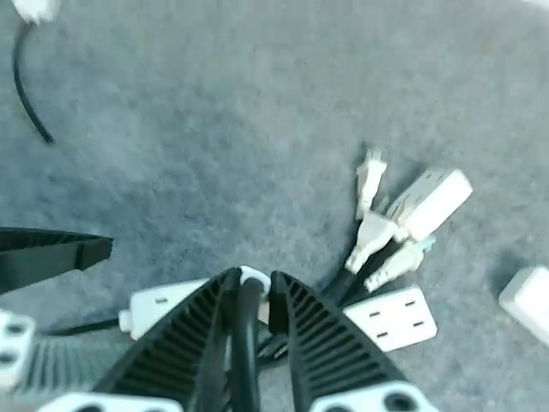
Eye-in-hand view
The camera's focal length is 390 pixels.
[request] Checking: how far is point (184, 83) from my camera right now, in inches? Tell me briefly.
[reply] About 12.6 in.
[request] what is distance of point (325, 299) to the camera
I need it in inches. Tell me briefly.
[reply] Close to 4.4 in.
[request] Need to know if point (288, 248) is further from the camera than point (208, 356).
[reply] yes
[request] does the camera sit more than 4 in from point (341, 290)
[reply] yes
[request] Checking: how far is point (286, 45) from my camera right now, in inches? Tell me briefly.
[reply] Close to 13.1 in.
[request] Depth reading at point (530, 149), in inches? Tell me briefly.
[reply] 11.5 in from the camera.
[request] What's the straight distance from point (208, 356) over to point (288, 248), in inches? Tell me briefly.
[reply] Straight line: 6.8 in.
